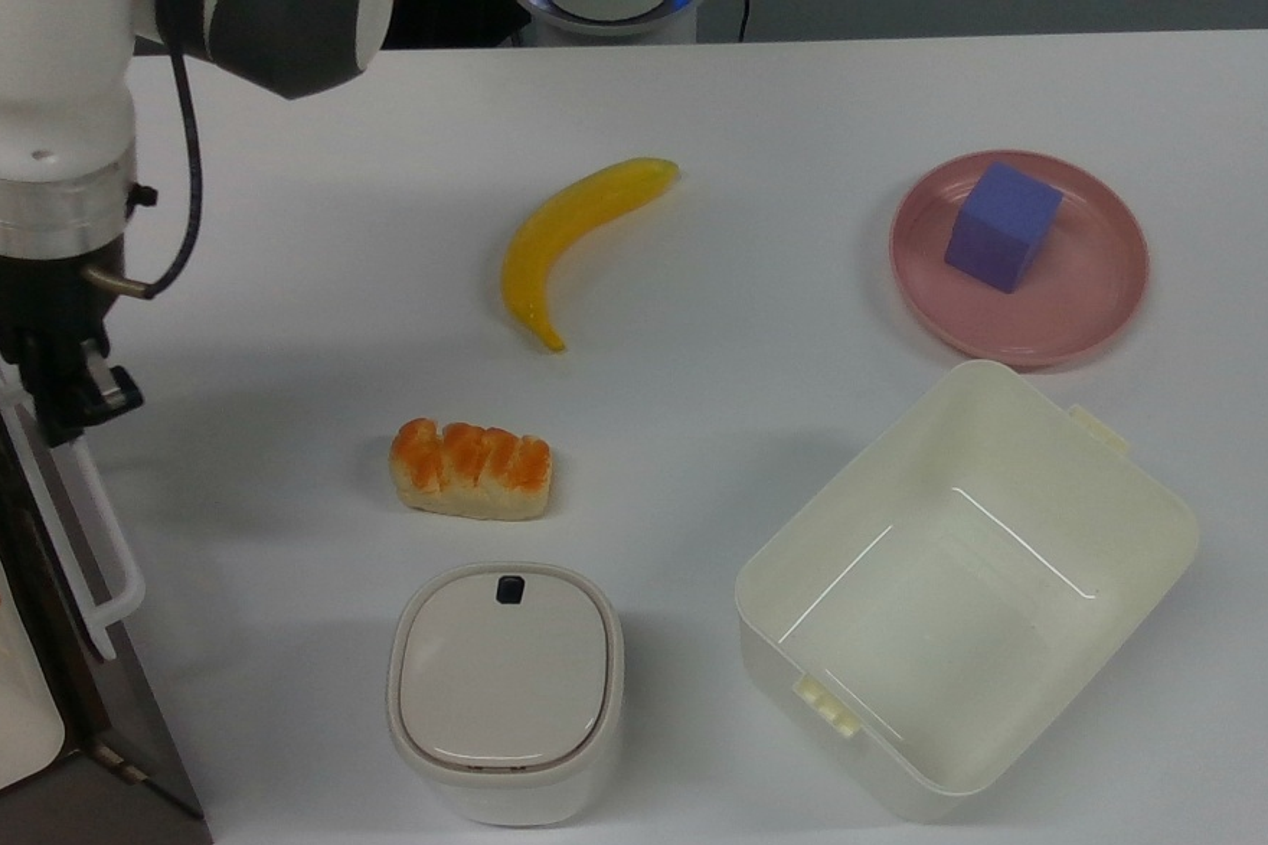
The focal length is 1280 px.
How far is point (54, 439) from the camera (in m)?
0.732
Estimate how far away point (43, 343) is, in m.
0.652
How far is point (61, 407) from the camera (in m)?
0.685
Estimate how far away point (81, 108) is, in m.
0.531
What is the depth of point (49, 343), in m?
0.654
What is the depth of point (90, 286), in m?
0.617
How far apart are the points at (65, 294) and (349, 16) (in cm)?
19.2
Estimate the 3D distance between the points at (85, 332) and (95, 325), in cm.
0.6
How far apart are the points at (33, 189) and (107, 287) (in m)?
0.087
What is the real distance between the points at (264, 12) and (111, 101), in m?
0.075
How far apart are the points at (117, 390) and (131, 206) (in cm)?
10.5
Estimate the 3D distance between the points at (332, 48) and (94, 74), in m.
0.103
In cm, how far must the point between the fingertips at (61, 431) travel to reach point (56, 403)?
4.9
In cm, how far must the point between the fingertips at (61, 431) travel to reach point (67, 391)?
5.3
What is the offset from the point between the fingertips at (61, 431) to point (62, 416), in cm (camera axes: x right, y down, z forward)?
2.7, -0.5, -5.2
